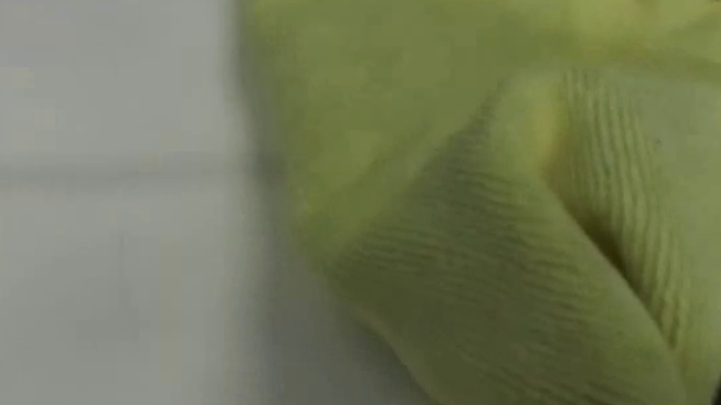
Need to know the nearer one: pixel (647, 332) or the towel located at (476, 12). Answer: pixel (647, 332)
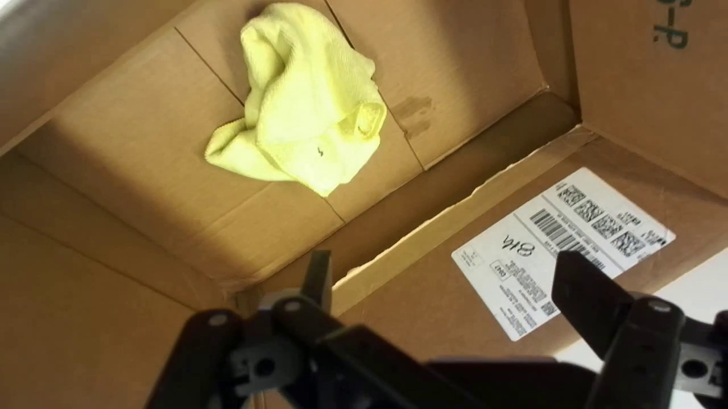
Need to know the nearer one: the yellow-green towel located at (311, 105) or pixel (399, 273). Answer: the yellow-green towel located at (311, 105)
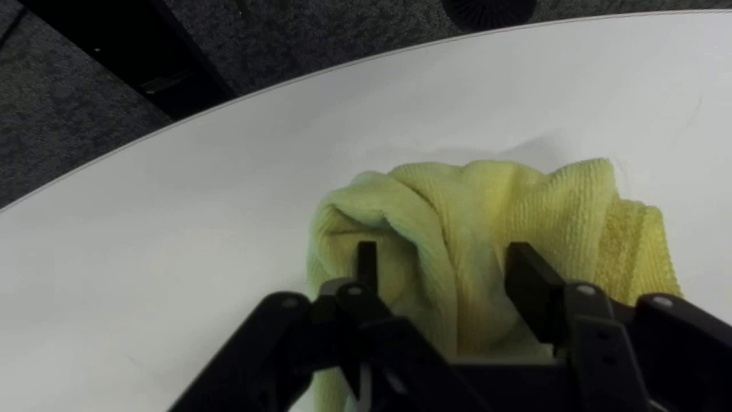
Need to know the nearer one: the towel located at (469, 223) or pixel (238, 139). Answer: the towel located at (469, 223)
